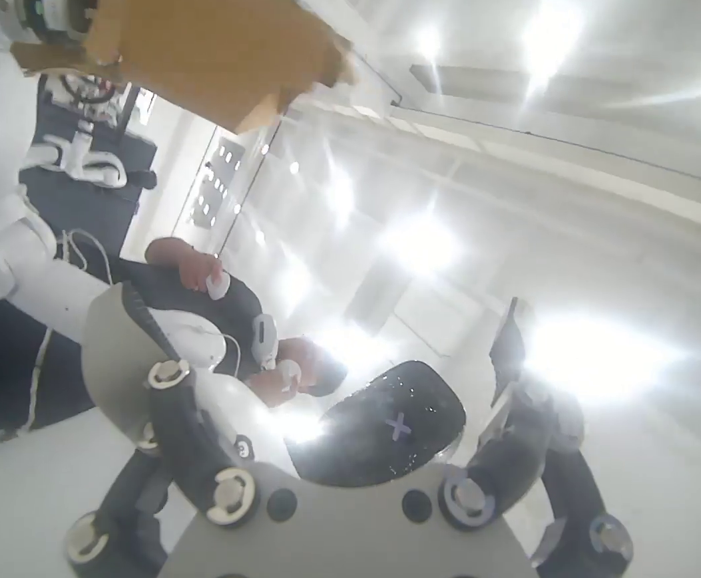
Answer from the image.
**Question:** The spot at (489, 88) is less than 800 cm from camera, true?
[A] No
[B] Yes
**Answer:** [B]

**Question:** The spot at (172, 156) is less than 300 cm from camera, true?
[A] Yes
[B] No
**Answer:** [B]

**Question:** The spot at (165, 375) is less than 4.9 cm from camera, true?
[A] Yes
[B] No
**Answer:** [B]

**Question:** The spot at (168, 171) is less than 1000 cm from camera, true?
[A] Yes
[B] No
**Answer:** [A]

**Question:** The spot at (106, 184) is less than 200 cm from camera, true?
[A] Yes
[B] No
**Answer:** [B]

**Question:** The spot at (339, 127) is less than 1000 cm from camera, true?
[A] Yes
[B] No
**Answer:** [A]

